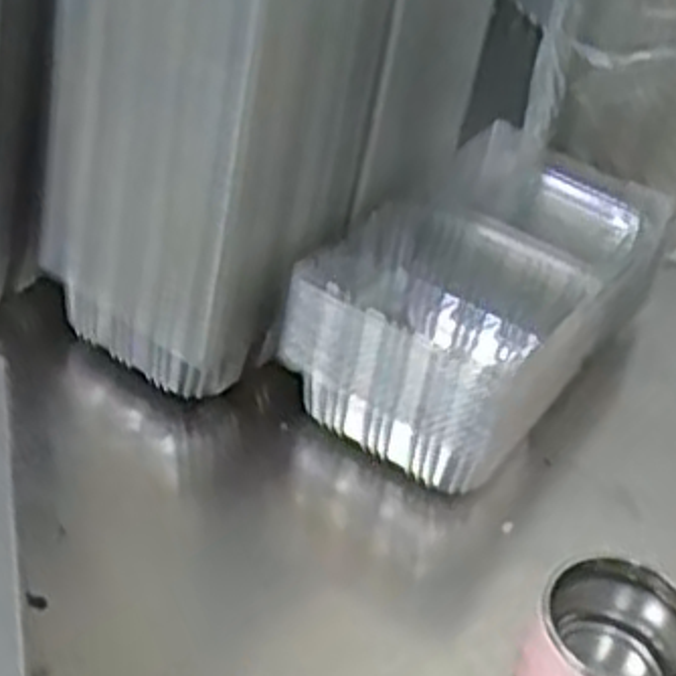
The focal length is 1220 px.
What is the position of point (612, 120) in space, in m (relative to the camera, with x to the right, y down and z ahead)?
(0.174, -0.138, 0.773)

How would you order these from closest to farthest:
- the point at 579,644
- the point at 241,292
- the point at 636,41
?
1. the point at 579,644
2. the point at 241,292
3. the point at 636,41

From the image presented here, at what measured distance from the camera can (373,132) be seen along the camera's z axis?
655 mm

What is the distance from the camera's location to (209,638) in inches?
27.09

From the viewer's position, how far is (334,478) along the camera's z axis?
2.098 ft

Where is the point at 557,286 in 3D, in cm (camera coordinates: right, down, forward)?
(11.5, -2.8, 64.8)

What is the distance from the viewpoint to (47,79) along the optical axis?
0.62 meters

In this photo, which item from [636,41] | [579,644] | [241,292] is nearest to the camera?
[579,644]

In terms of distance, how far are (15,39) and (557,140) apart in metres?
0.36

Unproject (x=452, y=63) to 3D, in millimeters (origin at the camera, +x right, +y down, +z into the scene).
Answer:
(66, -158, 694)

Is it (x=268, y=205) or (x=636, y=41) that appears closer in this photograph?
(x=268, y=205)

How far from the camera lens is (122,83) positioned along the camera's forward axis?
58.9 cm

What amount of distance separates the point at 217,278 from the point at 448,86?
0.20m

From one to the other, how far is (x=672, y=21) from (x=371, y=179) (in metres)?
0.21

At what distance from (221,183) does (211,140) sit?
21 millimetres

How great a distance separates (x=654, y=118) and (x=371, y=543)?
322mm

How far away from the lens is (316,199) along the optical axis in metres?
0.64

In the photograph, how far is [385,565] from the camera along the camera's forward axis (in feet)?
2.16

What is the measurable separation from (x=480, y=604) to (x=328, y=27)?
0.33m

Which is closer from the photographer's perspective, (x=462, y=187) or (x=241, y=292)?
(x=241, y=292)

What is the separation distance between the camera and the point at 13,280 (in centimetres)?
70.9

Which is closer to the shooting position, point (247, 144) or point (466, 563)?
point (247, 144)

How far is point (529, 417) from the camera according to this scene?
628 millimetres
